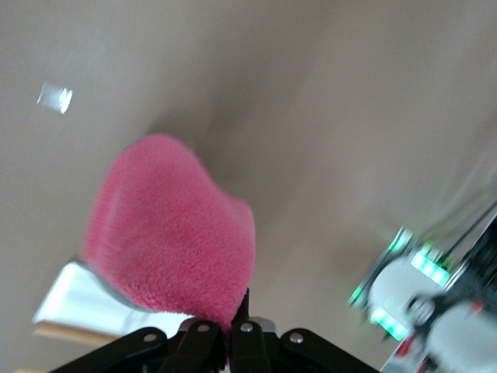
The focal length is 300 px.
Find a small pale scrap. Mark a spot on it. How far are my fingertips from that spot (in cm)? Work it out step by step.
Where the fingertips would meet: pixel (232, 303), depth ≈ 16.4 cm
Small pale scrap: pixel (54, 97), depth ≈ 35.5 cm
Ahead = object depth − fingertip depth = 35.5 − 16.4 = 19.1 cm
Right of the fingertips ≈ -22.3 cm
Down from the fingertips ≈ -17.2 cm
Straight-line distance = √(ahead² + right² + down²) = √(19.1² + (-22.3)² + (-17.2)²) = 34.0 cm
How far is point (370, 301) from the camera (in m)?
0.670
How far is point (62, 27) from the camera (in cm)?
33.7
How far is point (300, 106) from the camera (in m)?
0.465
